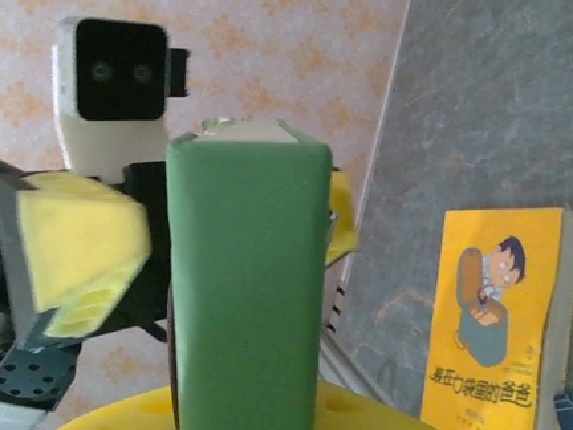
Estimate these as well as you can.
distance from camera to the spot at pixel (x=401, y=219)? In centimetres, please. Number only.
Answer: 61
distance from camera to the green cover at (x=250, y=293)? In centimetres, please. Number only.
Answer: 5
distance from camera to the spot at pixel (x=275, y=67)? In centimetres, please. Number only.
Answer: 73
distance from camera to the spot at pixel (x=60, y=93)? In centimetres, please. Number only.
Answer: 21
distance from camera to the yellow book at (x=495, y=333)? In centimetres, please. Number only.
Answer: 42
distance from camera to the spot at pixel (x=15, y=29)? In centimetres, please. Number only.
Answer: 63
